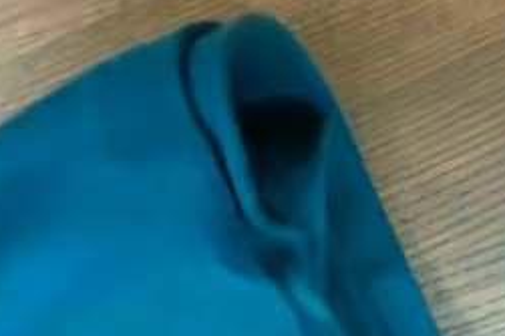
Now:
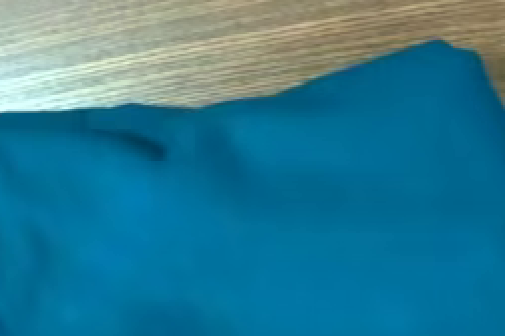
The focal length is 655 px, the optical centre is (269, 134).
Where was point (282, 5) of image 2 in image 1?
out of view
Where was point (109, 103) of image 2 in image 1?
out of view
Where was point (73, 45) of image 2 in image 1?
out of view
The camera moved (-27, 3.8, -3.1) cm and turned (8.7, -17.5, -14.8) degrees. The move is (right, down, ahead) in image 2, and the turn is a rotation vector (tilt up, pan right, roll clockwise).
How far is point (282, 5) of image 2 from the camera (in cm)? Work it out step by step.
Same point in image 1: out of view, so can't triangulate
Depth ≈ 30.9 cm
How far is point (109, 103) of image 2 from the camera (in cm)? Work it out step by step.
Same point in image 1: out of view, so can't triangulate
Depth ≈ 33.0 cm
